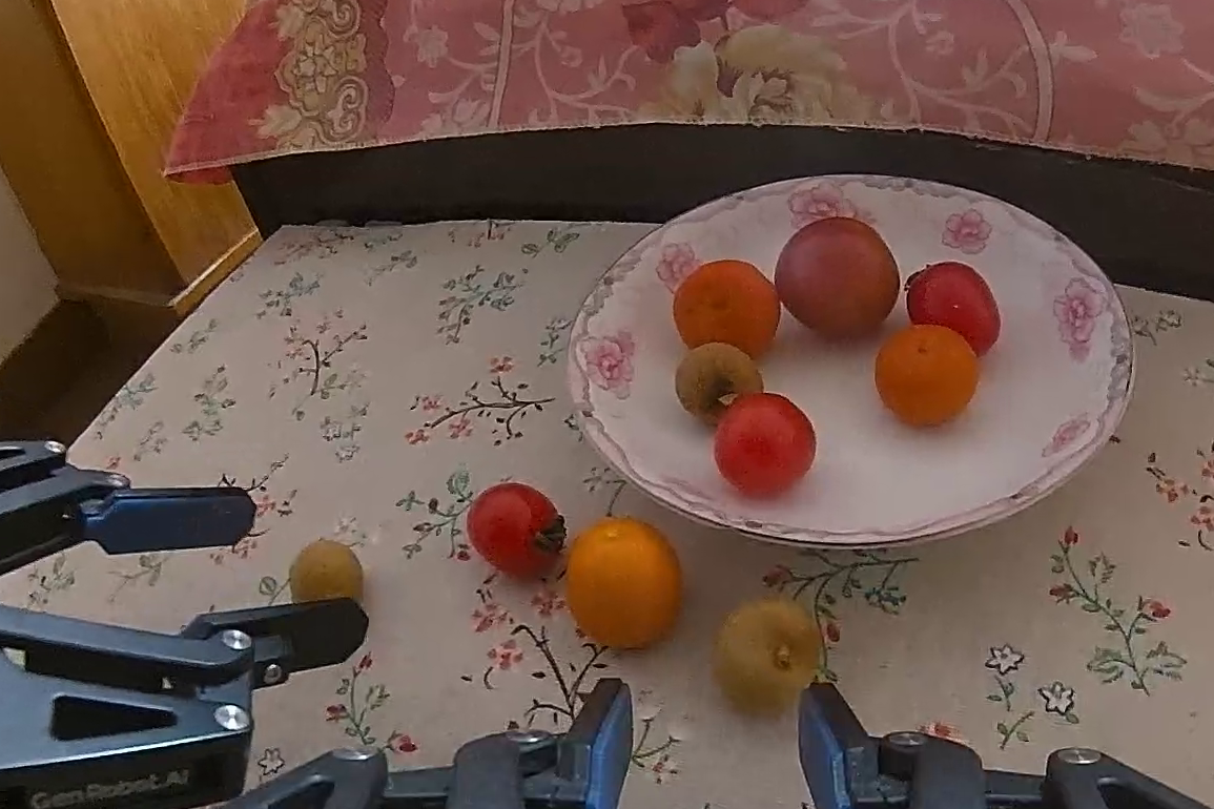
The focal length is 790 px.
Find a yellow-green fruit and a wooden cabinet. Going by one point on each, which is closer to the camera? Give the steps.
Yellow-green fruit: at (767, 651), depth: about 18.6 cm
Wooden cabinet: at (127, 32), depth: about 50.8 cm
Comparison: 18.6 < 50.8
Closer to the camera: yellow-green fruit
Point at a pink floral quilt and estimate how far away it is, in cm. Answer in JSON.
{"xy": [810, 8], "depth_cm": 25.9}
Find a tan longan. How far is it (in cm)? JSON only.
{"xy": [324, 573], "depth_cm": 22.4}
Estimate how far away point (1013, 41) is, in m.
0.233
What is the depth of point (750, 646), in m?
0.187
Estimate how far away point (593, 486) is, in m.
0.254
